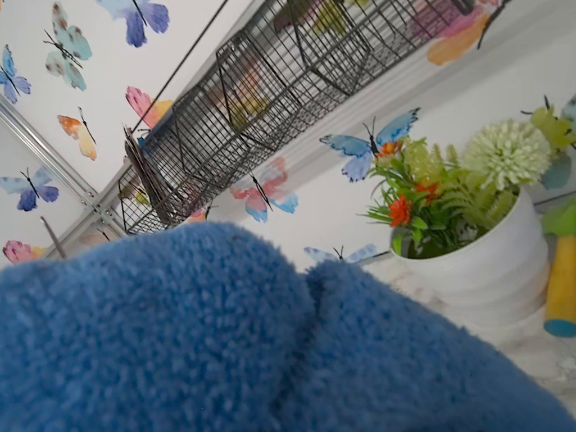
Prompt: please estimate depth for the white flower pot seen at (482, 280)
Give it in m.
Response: 0.391 m

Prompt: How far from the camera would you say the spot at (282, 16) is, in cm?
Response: 50.0 cm

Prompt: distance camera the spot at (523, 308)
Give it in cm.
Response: 41.4 cm

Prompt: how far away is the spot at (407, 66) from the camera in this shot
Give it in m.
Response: 0.527 m

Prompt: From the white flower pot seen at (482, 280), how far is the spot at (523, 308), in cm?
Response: 6.0 cm

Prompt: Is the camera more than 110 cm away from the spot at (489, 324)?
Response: No

